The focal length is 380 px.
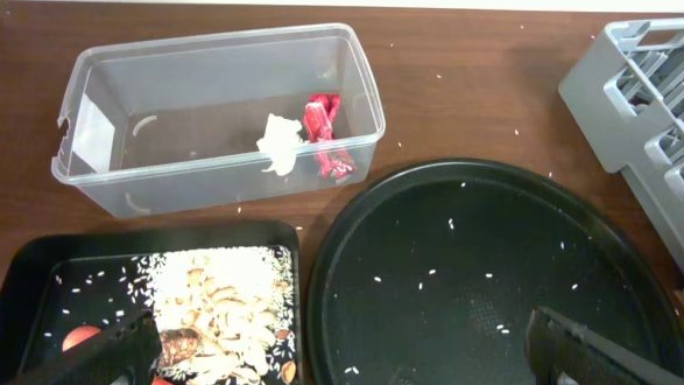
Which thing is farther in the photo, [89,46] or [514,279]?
[89,46]

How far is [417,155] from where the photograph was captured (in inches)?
19.01

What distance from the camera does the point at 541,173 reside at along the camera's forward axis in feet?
1.558

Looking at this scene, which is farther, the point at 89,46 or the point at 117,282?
the point at 89,46

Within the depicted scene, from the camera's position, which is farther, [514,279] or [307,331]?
[514,279]

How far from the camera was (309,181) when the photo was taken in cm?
42.4

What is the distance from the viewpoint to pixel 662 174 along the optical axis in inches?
15.97

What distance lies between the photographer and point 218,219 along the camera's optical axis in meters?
0.425

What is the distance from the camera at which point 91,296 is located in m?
0.373

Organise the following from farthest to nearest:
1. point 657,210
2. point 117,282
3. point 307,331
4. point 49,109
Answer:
1. point 49,109
2. point 657,210
3. point 117,282
4. point 307,331

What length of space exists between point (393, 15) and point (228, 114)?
0.331 m

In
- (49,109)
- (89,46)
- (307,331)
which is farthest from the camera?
(89,46)

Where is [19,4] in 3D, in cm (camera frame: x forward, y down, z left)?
(61.8, -30.6, 52.4)

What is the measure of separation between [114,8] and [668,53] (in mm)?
839

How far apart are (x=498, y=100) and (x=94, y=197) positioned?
51.3 cm

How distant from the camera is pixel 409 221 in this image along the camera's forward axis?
16.88 inches

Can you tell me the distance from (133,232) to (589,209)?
49.3cm

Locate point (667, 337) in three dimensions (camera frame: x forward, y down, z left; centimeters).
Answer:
(36.1, 14.2, -31.7)

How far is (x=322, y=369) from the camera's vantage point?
1.110 ft

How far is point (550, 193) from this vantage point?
441mm

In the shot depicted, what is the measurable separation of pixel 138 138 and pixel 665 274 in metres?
0.639

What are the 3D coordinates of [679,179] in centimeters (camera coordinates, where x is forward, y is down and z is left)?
(39.5, -1.4, -36.0)

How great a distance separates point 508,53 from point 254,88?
0.400 m
